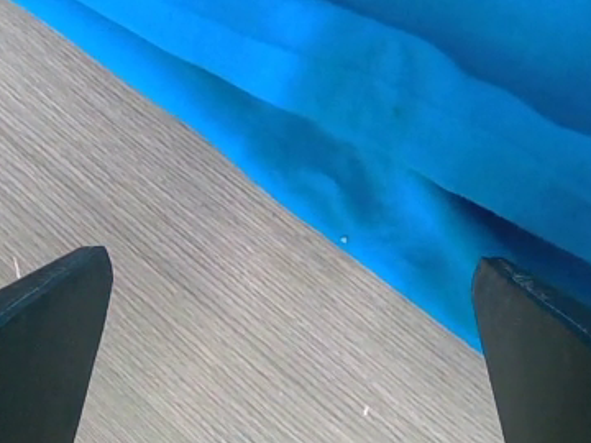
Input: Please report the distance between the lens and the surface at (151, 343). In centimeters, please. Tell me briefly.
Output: The surface at (151, 343) is at a depth of 25.6 cm.
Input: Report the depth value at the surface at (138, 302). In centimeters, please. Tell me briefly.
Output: From the lens, the surface at (138, 302) is about 25.4 cm away.
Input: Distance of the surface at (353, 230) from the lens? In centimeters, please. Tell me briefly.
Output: Relative to the camera, the surface at (353, 230) sits at a depth of 18.8 cm.
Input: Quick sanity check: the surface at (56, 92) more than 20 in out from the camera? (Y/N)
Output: N
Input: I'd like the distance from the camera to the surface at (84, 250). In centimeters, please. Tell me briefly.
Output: The estimated depth of the surface at (84, 250) from the camera is 14.0 cm.
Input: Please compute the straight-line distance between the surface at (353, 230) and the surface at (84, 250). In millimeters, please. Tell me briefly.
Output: A string stretched from the surface at (353, 230) to the surface at (84, 250) would measure 79 mm.
